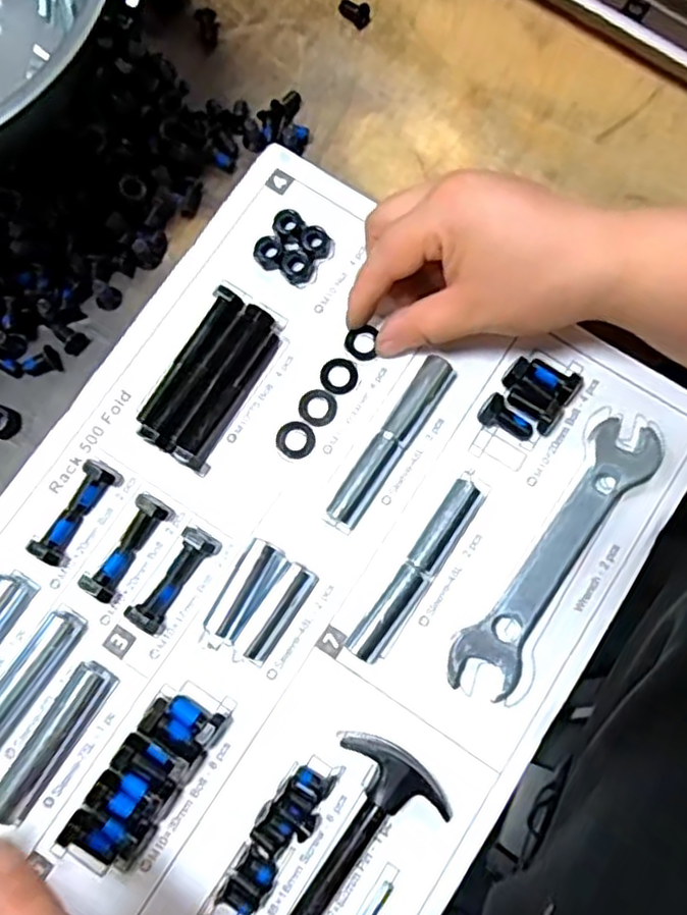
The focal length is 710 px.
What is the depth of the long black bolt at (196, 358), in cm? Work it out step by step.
Opposite edges: (230, 290), (146, 439)
Real span parallel to the image plane ~ 8.6 cm
Span in the image = sqrt((230 - 146)**2 + (439 - 290)**2) = 171 px
Depth = focal length * real span / span in the image = 710 * 8.6 / 171 = 35.7 cm
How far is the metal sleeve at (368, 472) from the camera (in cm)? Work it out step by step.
Opposite edges: (393, 436), (335, 523)
Real span parallel to the image plane ~ 5.1 cm
Span in the image = sqrt((393 - 335)**2 + (523 - 436)**2) = 105 px
Depth = focal length * real span / span in the image = 710 * 5.1 / 105 = 34.5 cm
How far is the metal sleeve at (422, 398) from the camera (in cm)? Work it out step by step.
Opposite edges: (445, 359), (394, 439)
Real span parallel to the image plane ~ 4.7 cm
Span in the image = sqrt((445 - 394)**2 + (439 - 359)**2) = 95 px
Depth = focal length * real span / span in the image = 710 * 4.7 / 95 = 35.1 cm
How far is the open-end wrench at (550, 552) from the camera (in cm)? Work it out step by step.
Opposite edges: (620, 425), (451, 688)
Real span parallel to the image plane ~ 15.0 cm
Span in the image = sqrt((620 - 451)**2 + (688 - 425)**2) = 313 px
Depth = focal length * real span / span in the image = 710 * 15.0 / 313 = 34.0 cm
